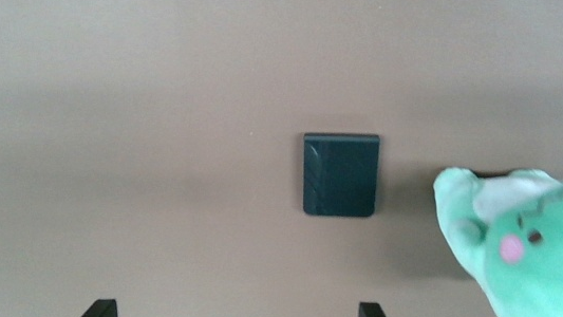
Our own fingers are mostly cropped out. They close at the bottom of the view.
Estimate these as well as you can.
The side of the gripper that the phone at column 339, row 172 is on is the right.
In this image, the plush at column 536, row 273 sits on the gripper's right.
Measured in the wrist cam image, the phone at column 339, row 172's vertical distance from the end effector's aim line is 2 cm up.
